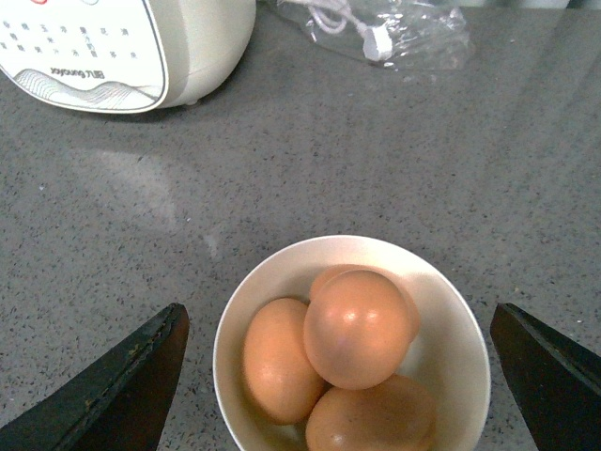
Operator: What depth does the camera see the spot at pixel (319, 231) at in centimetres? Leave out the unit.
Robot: 25
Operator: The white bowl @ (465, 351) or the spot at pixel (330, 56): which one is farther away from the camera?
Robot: spot at pixel (330, 56)
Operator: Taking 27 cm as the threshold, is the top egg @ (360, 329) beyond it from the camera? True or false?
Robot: False.
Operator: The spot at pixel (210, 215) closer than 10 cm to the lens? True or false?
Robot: False.
